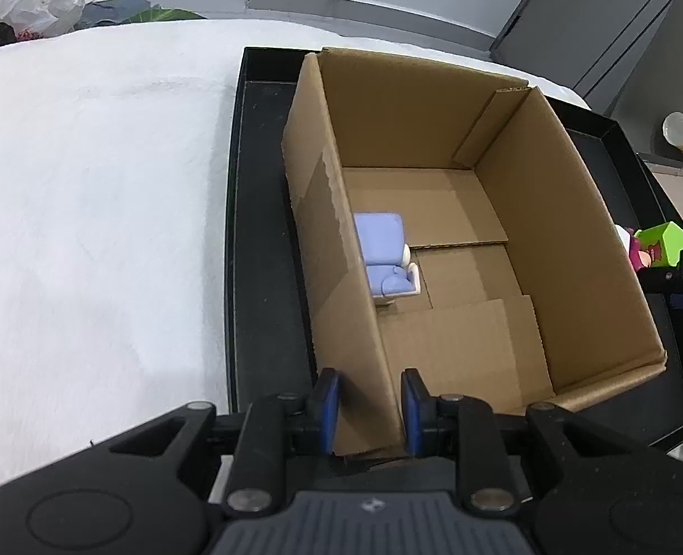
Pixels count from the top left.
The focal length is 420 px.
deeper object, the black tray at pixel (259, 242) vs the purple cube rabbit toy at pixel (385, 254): the black tray
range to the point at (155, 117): 0.28m
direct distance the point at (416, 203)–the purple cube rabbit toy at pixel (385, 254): 0.09m
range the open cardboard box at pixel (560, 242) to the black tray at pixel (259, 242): 0.19m
